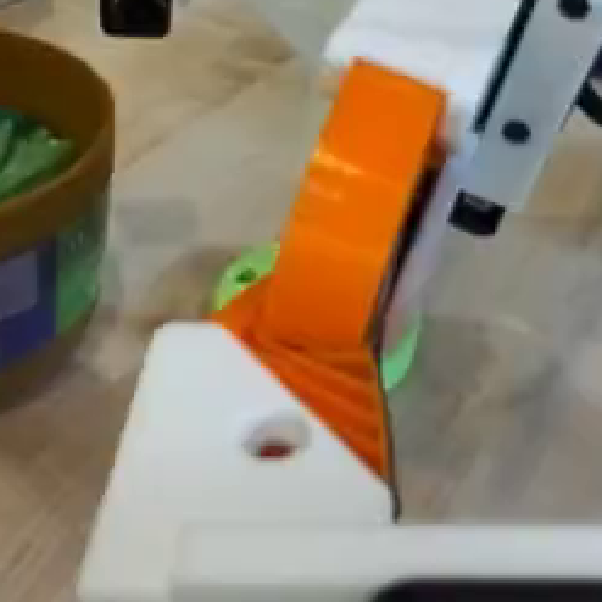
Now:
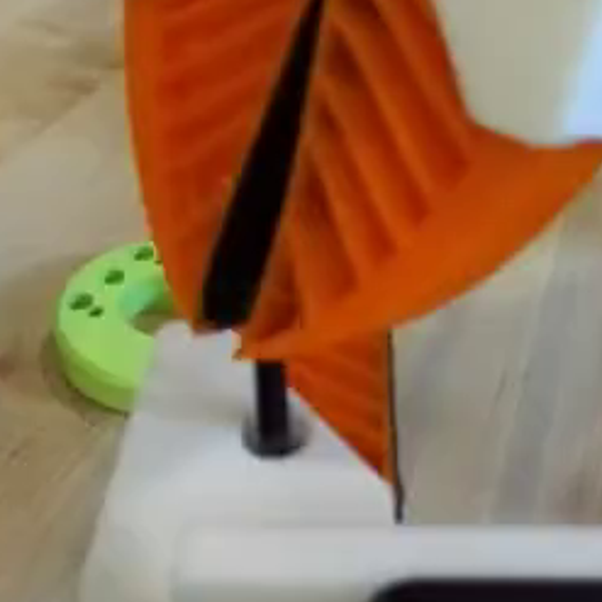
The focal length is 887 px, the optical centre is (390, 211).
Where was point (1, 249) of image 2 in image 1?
[163, 219]
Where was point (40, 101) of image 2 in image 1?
[206, 86]
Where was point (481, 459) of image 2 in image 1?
[601, 471]
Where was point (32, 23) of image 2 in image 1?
[204, 14]
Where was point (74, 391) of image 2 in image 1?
hidden
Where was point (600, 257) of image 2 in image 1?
out of view
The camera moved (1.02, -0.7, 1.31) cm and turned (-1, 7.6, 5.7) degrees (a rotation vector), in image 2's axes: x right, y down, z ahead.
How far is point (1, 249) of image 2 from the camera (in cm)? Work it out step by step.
Same point in image 1: (163, 219)
Lens distortion: small
Without the rotation = (163, 219) rotated by (1, -7.6, -5.7) degrees = (34, 233)
Shift in x = 34 - 1 = 33 px
Pixels from centre = 34 - 390 = -356 px
Depth = (focal length * move right - pixels from centre * move ahead) / shift = (887 * 1.02 - (-356) * 1.31) / 33 = (904.74 - (-466.36)) / 33 = 1371.1 / 33 = 41.5 cm
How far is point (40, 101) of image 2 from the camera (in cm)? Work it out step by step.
Same point in image 1: (206, 86)
Lens distortion: small
Without the rotation = (206, 86) rotated by (1, -7.6, -5.7) degrees = (66, 91)
Shift in x = 66 - 40 = 26 px
Pixels from centre = 66 - 390 = -324 px
Depth = (focal length * move right - pixels from centre * move ahead) / shift = (887 * 1.02 - (-324) * 1.31) / 26 = (904.74 - (-424.44)) / 26 = 1329.18 / 26 = 51.1 cm
